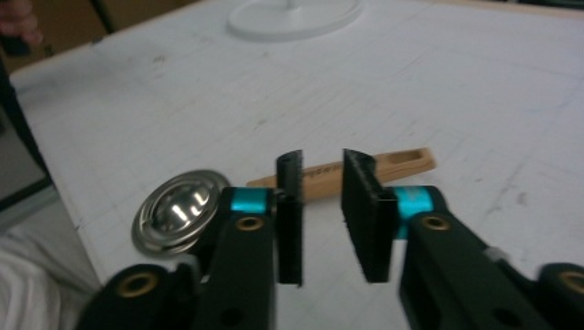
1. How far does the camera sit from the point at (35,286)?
27.5 centimetres.
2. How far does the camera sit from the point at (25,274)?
28.3 centimetres.
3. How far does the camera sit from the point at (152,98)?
33.9 centimetres.
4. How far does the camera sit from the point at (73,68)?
42.9 centimetres.
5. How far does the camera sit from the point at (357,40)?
37.5 centimetres.
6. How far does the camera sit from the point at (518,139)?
22.7 centimetres.
